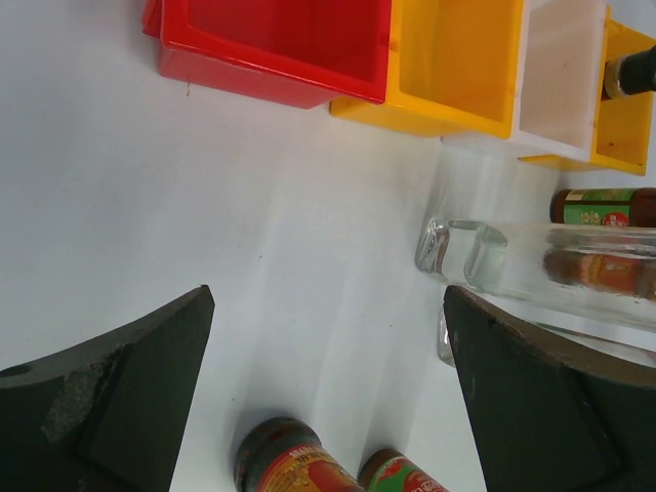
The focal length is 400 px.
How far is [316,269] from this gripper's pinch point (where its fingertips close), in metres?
0.16

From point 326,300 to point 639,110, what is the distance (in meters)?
0.40

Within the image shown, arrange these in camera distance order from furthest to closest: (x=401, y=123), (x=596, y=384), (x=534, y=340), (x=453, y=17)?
(x=453, y=17) > (x=401, y=123) > (x=534, y=340) > (x=596, y=384)

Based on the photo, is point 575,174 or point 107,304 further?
point 575,174

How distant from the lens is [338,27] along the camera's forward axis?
10.12 inches

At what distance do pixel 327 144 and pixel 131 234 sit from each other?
0.15 meters

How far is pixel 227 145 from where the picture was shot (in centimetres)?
26.2

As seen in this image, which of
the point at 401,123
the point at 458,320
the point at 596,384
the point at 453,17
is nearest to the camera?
the point at 596,384

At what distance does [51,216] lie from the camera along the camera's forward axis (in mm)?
215

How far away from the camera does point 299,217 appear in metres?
0.30

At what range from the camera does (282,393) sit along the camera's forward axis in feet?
0.99

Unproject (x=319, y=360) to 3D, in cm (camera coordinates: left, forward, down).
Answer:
(1.0, 31.7, 8.8)

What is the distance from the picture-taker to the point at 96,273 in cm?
22.9

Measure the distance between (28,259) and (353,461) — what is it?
28.9 cm

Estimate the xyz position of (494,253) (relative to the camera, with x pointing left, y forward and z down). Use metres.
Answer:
(-0.129, 0.315, 0.004)

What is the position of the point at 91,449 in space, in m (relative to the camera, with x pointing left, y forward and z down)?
(0.047, 0.077, 0.039)

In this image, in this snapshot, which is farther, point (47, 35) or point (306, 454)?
point (306, 454)

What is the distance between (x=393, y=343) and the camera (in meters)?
0.36

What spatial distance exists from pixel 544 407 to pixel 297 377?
0.25 metres

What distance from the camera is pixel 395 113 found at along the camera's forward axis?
277 millimetres

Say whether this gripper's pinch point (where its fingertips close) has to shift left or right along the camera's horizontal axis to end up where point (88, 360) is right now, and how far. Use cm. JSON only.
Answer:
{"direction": "left", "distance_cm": 4.9}

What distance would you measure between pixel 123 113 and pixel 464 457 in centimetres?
45.3

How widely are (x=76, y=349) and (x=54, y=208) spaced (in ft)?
0.53

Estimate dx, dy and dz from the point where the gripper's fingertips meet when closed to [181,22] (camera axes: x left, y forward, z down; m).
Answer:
(0.062, 0.020, -0.115)

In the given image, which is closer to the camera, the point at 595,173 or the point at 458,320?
the point at 458,320

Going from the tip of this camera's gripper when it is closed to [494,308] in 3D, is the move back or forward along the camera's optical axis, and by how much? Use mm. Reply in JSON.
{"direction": "back", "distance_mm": 31}

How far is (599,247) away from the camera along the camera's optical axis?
0.834ft
